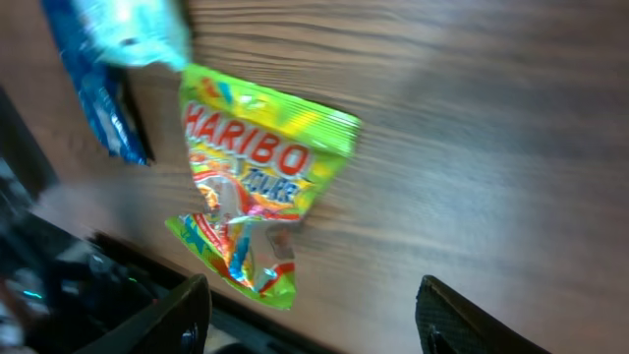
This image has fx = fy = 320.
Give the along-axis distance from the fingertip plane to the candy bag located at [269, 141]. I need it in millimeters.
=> 132 mm
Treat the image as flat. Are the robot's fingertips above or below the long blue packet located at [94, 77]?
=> Below
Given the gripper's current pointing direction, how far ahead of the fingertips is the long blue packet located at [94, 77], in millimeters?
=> 193 mm
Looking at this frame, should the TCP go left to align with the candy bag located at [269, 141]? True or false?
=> True
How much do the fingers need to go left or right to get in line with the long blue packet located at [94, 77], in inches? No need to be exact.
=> Left by 7 in
